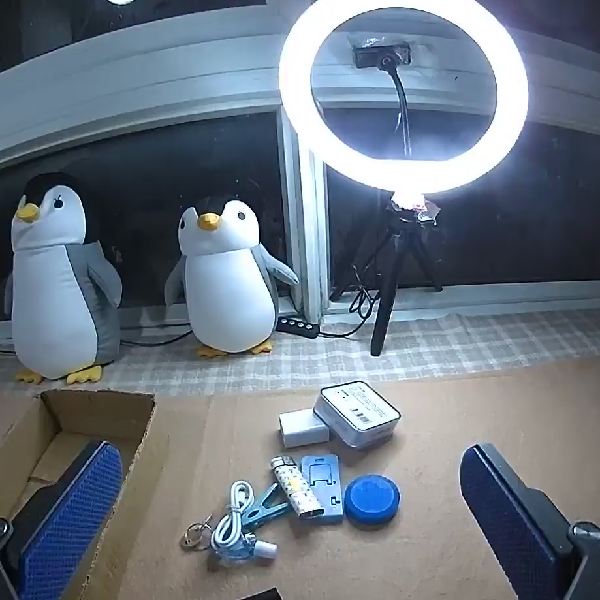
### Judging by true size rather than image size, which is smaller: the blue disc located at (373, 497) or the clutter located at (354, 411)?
blue disc

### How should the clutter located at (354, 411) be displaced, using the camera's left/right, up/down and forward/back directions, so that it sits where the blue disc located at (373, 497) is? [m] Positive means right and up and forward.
0.010, -0.067, -0.058

